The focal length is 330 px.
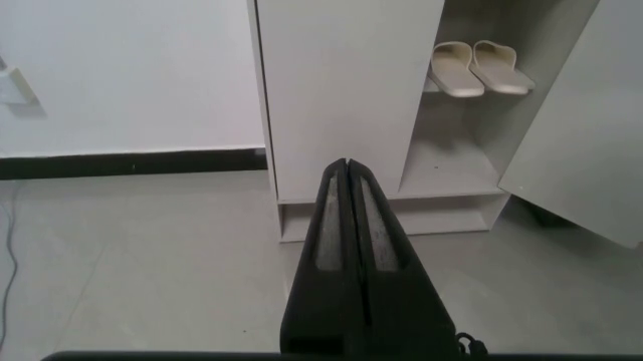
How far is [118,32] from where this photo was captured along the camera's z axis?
0.711 m

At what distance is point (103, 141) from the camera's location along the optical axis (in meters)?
0.892

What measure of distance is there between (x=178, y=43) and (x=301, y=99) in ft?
1.314

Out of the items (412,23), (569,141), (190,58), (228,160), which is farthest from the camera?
(228,160)

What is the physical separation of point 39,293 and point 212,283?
374 mm

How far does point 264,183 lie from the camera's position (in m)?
0.939

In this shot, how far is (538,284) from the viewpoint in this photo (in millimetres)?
752

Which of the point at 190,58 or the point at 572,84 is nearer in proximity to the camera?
the point at 572,84

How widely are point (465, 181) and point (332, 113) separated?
0.398m

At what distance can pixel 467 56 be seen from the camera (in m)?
0.657

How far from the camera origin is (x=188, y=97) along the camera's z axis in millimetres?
826

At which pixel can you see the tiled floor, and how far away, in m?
(151,262), 0.768 m

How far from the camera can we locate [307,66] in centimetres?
48.9

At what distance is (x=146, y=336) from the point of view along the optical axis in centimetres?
66.7

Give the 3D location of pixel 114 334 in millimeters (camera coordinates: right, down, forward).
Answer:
(-420, 306, 665)

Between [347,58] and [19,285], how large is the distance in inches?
33.65

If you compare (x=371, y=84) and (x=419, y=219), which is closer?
(x=371, y=84)

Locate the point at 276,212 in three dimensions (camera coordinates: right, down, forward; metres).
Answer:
(-0.094, 0.059, 0.704)
